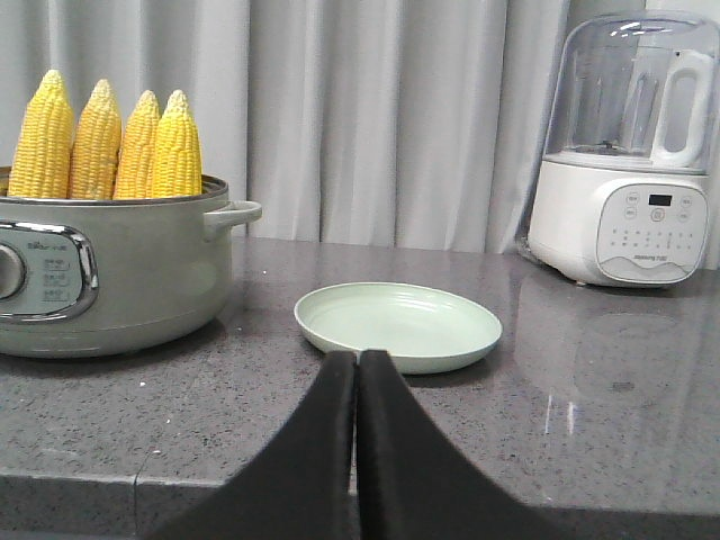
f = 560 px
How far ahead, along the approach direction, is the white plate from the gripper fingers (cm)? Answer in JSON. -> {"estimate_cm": 39.3}
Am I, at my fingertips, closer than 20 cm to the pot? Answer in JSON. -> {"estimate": false}
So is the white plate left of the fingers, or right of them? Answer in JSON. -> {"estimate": "right"}
